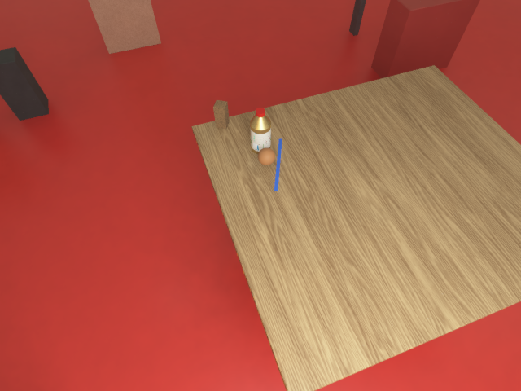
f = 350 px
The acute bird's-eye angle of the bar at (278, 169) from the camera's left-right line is 84 degrees.
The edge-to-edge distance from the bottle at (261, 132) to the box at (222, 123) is 0.12 m.
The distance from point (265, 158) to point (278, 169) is 0.06 m.
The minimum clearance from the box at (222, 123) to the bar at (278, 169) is 0.19 m.
